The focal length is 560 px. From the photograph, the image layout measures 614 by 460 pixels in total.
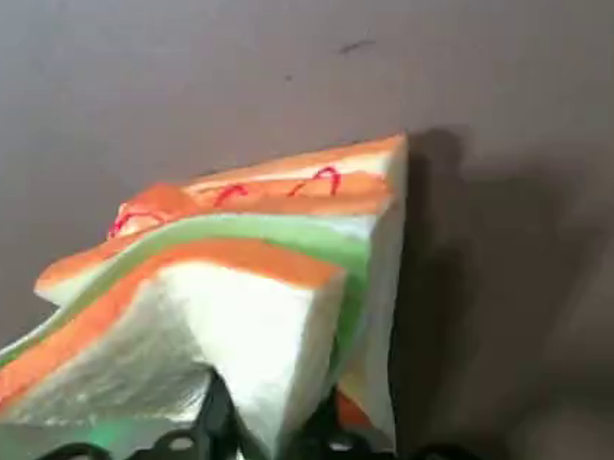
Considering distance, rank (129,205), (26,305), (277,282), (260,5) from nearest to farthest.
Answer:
(277,282) → (260,5) → (129,205) → (26,305)

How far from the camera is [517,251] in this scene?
131 mm

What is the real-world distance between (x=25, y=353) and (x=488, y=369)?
0.395 ft

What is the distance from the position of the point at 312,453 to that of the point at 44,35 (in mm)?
151

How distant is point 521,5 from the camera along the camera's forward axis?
10.2cm

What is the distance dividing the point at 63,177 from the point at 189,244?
0.396 ft

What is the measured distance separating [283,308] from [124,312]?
0.041 m

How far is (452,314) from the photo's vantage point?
153 millimetres

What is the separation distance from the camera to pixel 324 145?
0.470 ft

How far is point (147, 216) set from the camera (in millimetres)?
146

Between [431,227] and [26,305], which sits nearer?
[431,227]

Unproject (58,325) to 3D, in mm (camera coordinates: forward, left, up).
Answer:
(136, 60, -23)

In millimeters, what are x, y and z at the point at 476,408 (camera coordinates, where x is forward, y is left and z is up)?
(168, -50, -52)

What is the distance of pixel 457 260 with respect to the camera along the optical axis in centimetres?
14.2

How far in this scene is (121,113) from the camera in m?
0.179

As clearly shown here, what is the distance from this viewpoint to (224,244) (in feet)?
0.389

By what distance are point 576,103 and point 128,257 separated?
0.101 metres

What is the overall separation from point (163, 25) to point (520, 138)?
0.097 meters

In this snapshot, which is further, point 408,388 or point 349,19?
point 408,388

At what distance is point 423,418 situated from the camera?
184 mm

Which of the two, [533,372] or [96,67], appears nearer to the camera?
[533,372]

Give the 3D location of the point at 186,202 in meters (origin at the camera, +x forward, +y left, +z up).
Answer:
(0.145, 0.031, 0.007)

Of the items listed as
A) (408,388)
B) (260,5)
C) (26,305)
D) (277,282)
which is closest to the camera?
(277,282)
